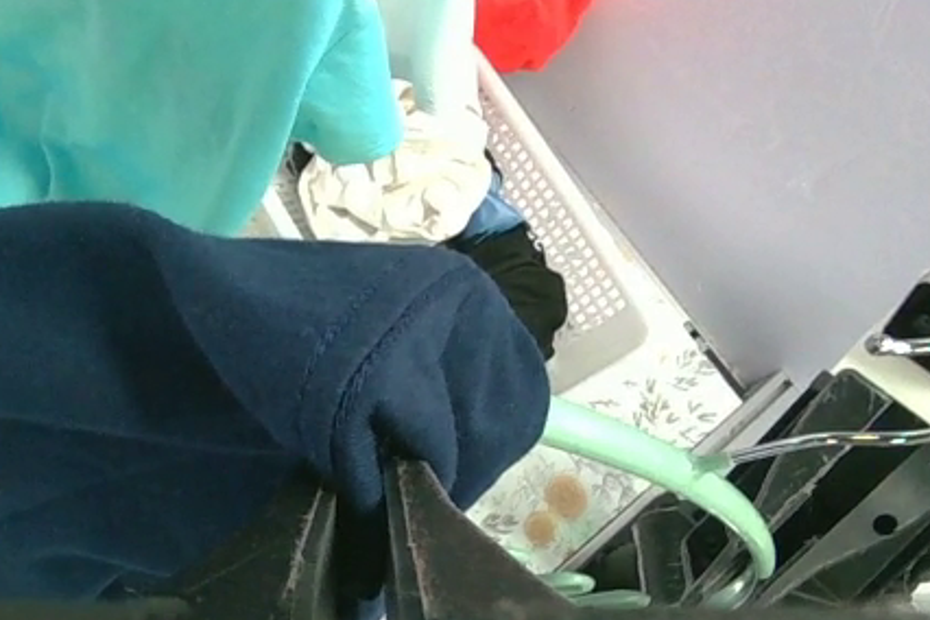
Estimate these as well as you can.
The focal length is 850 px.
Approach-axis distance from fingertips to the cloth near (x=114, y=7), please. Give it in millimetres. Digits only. 304
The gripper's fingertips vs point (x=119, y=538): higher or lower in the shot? higher
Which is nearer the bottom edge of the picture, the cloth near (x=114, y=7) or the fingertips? the fingertips
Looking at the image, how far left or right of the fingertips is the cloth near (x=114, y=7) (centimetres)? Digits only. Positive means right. -12.0
